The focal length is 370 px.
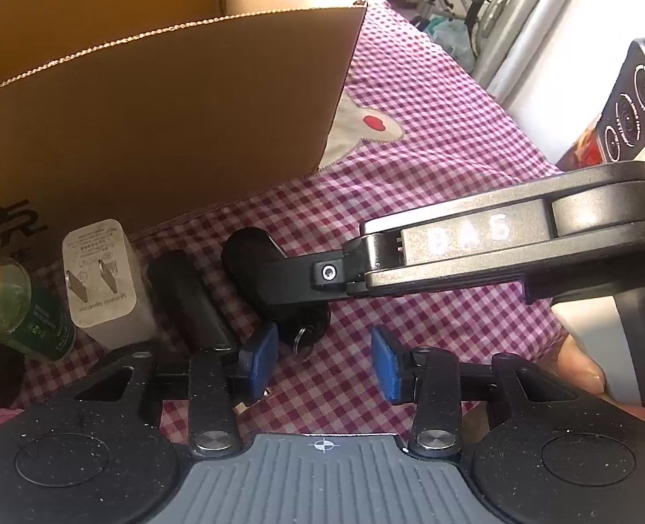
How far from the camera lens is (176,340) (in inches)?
5.88

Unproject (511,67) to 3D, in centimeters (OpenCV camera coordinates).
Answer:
(56.6, -57.6, 90.7)

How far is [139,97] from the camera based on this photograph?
0.354 feet

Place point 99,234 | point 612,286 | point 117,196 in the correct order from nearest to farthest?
1. point 612,286
2. point 99,234
3. point 117,196

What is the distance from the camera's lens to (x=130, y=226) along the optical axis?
0.167m

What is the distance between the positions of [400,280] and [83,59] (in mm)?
112

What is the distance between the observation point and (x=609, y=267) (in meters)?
0.087

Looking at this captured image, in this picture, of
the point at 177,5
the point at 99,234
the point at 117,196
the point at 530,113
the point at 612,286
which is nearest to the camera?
the point at 612,286

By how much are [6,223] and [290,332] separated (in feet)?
0.439

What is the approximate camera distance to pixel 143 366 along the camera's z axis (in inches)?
3.42

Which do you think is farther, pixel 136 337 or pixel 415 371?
pixel 136 337

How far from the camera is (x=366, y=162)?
22.0 centimetres

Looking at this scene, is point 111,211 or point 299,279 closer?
point 299,279

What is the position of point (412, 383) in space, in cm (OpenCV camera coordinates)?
(2.4, 3.2, 9.4)

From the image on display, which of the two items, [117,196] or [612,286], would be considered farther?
[117,196]

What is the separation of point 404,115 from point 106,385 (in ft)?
0.824

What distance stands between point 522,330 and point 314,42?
181mm

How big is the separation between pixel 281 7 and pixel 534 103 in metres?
1.048

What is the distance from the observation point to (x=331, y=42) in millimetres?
128

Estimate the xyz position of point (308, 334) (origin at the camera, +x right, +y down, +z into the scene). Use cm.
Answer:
(-0.6, 3.0, 15.4)

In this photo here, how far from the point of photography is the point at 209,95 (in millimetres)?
124

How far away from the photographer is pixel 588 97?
2.488 ft
